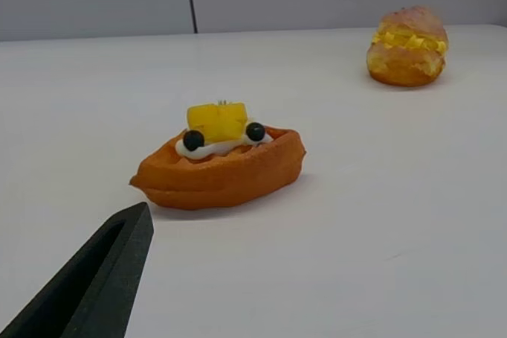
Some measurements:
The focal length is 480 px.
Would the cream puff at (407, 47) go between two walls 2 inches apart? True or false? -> false
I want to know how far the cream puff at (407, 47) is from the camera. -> 45.7 centimetres
